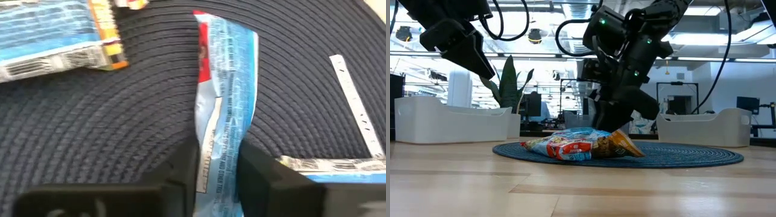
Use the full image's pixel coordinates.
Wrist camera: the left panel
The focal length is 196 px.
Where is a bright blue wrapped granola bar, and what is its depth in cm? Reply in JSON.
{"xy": [224, 102], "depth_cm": 9.8}
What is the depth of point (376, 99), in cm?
14.8
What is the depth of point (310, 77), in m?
0.140
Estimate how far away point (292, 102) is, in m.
0.134
